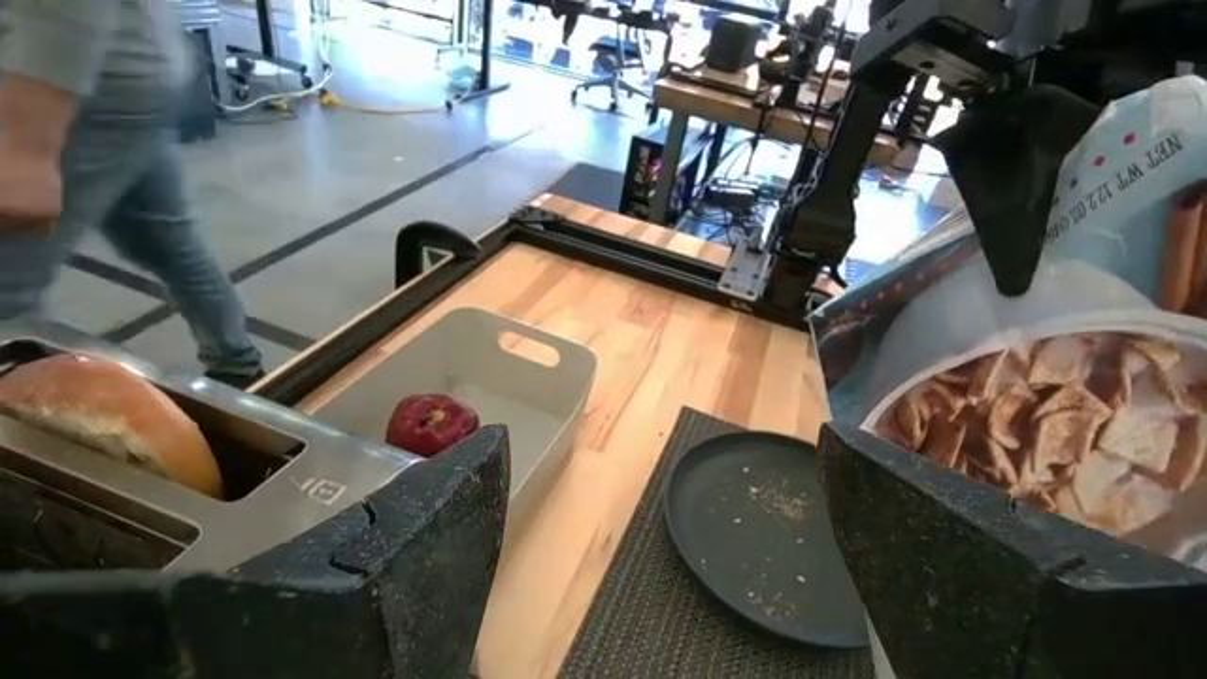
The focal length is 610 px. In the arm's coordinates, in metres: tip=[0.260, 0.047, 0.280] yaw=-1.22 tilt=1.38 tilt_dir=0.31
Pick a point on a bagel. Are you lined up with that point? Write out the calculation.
Bagel: pixel (104, 417)
Where the gripper would land if lowered straight down: below the image
Gap right in the image ≈ -0.170 m
Gap up in the image ≈ 0.080 m
Image right, in the arm's axes = (cos(yaw), sin(yaw)) = (cos(-1.22), sin(-1.22)) = (0.344, -0.939)
Image up, in the arm's axes = (-sin(yaw), cos(yaw)) = (0.939, 0.344)
Move = gap right × image right + gap up × image up = -0.170 × (0.344, -0.939) + 0.080 × (0.939, 0.344) = (0.017, 0.187) m
Goal = tip + move = (0.260, 0.047) + (0.017, 0.187) = (0.277, 0.234) m
Length of the move = √(0.017² + 0.187²) = 0.188 m
Lined up (within 0.02 m)? 0.188 ≥ 0.02, so no
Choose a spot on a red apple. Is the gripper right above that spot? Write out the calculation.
Red apple: pixel (430, 419)
Where the gripper would land if lowered straight down: below the image
Gap right in the image ≈ -0.093 m
Gap up in the image ≈ 0.241 m
Image right, in the arm's axes = (cos(yaw), sin(yaw)) = (cos(-1.22), sin(-1.22)) = (0.344, -0.939)
Image up, in the arm's axes = (-sin(yaw), cos(yaw)) = (0.939, 0.344)
Move = gap right × image right + gap up × image up = -0.093 × (0.344, -0.939) + 0.241 × (0.939, 0.344) = (0.194, 0.170) m
Goal = tip + move = (0.260, 0.047) + (0.194, 0.170) = (0.454, 0.217) m
Length of the move = √(0.194² + 0.170²) = 0.258 m
Lined up (within 0.02 m)? 0.258 ≥ 0.02, so no
